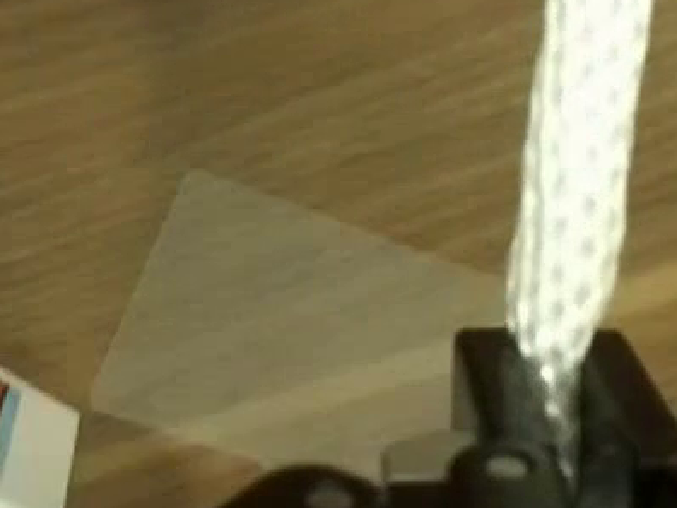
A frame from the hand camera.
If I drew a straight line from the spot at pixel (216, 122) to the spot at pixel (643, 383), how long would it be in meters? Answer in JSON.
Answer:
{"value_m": 0.233}
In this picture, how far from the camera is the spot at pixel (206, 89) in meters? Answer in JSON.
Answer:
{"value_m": 0.361}
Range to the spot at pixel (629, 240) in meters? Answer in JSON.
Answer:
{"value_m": 0.397}
